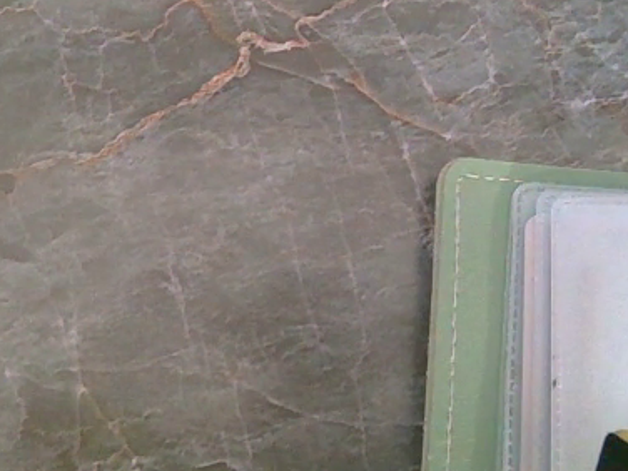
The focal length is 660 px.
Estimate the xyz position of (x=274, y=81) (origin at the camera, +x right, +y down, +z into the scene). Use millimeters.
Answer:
(-8, -31, 132)

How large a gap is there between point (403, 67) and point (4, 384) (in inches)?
3.94

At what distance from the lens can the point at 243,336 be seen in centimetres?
12.5

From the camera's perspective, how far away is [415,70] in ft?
0.436

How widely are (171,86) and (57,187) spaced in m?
0.031

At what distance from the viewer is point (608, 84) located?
0.134 meters

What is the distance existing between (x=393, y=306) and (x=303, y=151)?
0.035 meters

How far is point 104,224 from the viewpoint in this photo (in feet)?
0.417

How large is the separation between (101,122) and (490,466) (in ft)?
0.327

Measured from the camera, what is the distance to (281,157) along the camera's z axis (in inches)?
5.11

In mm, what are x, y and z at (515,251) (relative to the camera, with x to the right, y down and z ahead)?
(38, 3, 128)

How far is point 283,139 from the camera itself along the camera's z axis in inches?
5.14

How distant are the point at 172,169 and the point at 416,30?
0.057m

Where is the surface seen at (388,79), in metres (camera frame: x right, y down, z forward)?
(0.015, -0.031, 0.133)

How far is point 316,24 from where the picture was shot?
0.439 feet

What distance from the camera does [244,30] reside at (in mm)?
133

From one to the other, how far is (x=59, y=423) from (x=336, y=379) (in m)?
0.053

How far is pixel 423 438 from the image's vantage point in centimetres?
12.4
